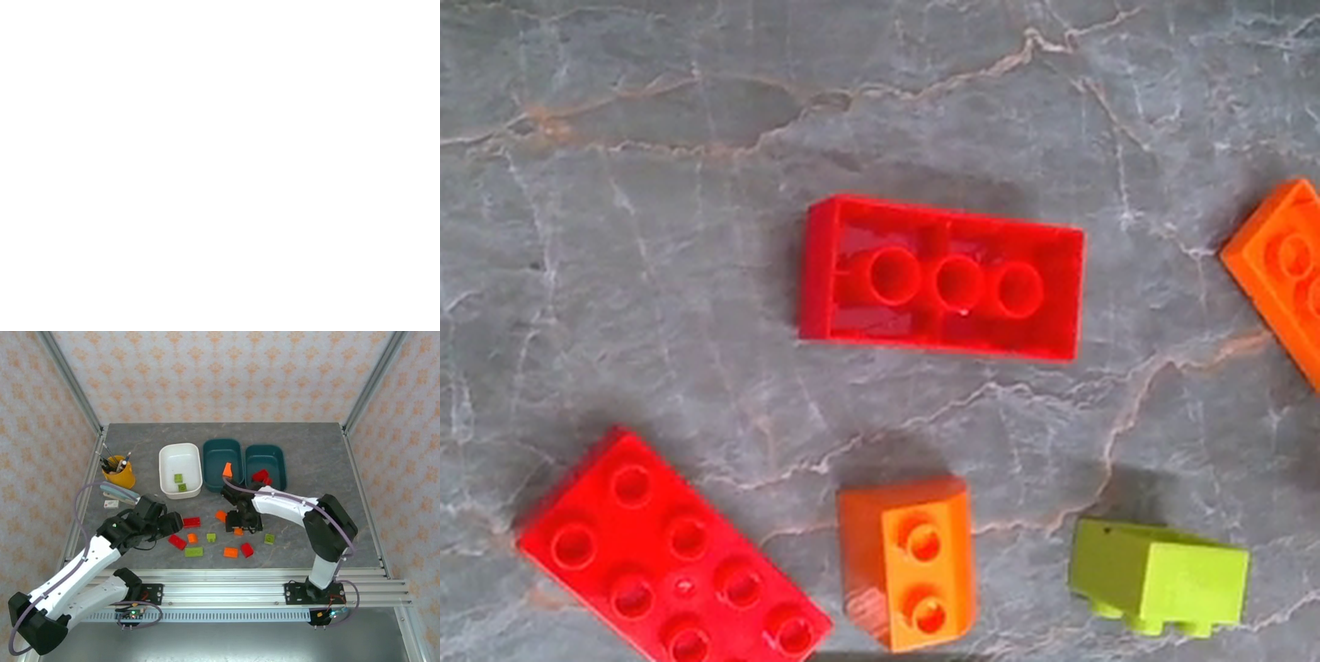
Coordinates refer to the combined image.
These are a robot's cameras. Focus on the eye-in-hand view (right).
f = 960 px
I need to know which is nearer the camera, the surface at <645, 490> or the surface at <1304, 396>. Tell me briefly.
The surface at <645, 490>, I think.
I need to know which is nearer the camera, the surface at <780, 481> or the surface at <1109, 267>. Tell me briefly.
The surface at <780, 481>, I think.
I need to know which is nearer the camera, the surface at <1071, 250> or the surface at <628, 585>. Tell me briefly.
The surface at <628, 585>, I think.
